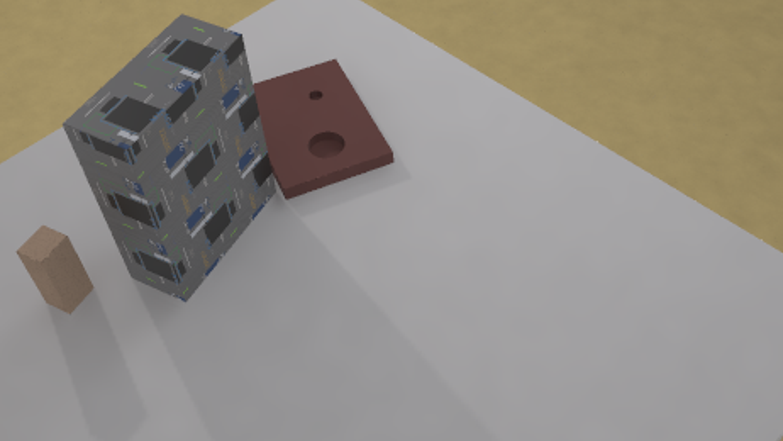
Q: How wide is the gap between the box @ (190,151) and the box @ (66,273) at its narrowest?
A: About 3.7 centimetres
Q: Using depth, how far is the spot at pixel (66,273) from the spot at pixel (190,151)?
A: About 18.3 centimetres
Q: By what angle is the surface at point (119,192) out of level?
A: About 90 degrees
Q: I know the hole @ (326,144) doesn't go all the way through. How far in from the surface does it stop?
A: About 1.3 centimetres
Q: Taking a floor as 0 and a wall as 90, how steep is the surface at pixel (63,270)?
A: About 90 degrees
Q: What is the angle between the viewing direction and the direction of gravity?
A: About 40 degrees
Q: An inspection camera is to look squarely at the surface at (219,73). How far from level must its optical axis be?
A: About 0 degrees
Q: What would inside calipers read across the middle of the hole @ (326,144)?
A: About 4.2 centimetres
